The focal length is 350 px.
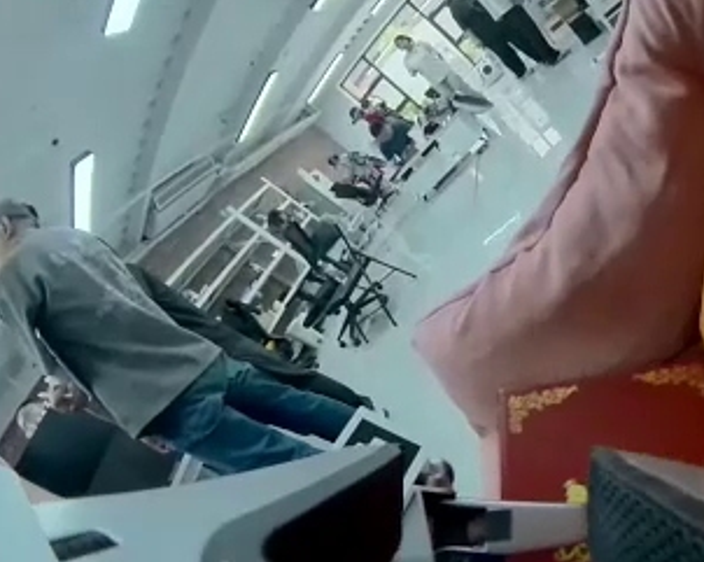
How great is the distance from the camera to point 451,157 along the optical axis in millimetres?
3538

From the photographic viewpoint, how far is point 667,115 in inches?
6.47

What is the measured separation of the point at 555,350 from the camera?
0.269 m

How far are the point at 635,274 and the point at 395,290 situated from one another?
268.3cm

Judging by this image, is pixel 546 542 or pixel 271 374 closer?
pixel 546 542

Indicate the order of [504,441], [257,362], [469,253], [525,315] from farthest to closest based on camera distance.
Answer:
[469,253]
[257,362]
[525,315]
[504,441]

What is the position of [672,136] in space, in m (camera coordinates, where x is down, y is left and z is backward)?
(-0.108, -0.214, -0.165)

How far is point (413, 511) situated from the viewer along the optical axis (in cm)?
18.9

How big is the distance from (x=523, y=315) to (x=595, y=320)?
6.5 cm

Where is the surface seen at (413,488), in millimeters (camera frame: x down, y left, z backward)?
(127, -30, -199)

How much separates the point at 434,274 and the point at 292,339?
8.518 ft

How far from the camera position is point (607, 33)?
7.124ft

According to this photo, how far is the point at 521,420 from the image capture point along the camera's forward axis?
0.761 feet

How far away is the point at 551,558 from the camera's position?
0.160 m

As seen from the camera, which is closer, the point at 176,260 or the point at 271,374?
the point at 271,374

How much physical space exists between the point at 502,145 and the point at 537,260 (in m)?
2.949

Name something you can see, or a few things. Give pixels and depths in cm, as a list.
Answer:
- book (600,437): 19.0 cm

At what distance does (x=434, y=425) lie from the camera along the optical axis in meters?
1.351
